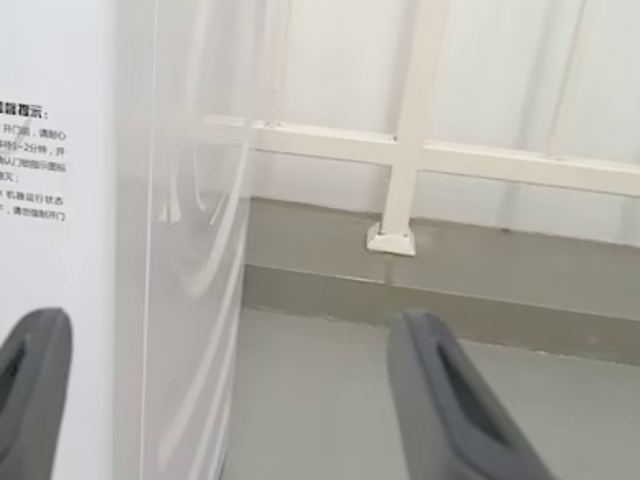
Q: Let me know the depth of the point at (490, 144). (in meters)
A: 1.191
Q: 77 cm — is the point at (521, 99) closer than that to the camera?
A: nope
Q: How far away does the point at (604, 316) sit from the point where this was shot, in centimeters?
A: 110.0
